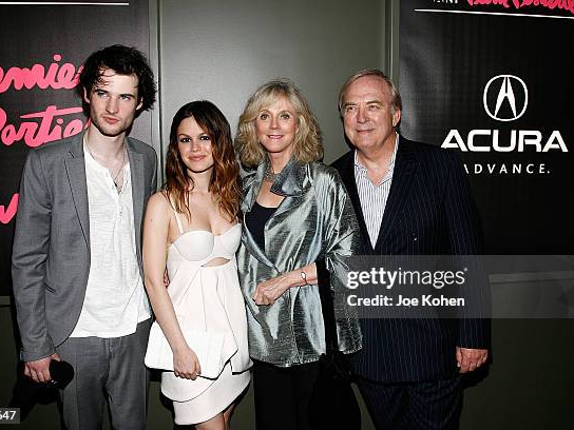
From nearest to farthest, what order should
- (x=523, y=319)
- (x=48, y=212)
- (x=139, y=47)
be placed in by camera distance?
1. (x=48, y=212)
2. (x=139, y=47)
3. (x=523, y=319)

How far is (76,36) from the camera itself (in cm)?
259

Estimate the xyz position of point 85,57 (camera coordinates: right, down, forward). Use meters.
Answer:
(-1.03, -0.81, 2.61)

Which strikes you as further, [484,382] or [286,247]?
[484,382]

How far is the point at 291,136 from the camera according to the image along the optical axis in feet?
7.46

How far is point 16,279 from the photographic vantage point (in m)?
2.04

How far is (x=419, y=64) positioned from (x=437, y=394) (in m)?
1.71

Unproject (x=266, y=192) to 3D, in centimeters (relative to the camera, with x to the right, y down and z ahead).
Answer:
(-9, -10, 227)

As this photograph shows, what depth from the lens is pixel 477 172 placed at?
2.96 metres

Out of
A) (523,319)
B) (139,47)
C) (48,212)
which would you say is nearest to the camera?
(48,212)

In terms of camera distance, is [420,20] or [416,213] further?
[420,20]

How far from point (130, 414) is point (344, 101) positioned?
5.51 feet

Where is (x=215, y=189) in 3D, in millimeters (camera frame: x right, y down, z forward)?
(-307, -111, 2211)

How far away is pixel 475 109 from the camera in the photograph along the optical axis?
2.92 metres

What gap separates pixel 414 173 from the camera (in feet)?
7.16

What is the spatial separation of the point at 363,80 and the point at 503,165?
1198 millimetres

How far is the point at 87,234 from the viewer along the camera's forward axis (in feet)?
6.76

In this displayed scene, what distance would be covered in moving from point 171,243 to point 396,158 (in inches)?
40.2

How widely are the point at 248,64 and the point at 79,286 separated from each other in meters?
1.43

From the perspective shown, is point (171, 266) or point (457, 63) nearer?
point (171, 266)

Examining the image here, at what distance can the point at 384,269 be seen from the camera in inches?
86.5

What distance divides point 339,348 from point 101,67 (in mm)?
1529

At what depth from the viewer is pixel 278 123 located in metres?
2.26
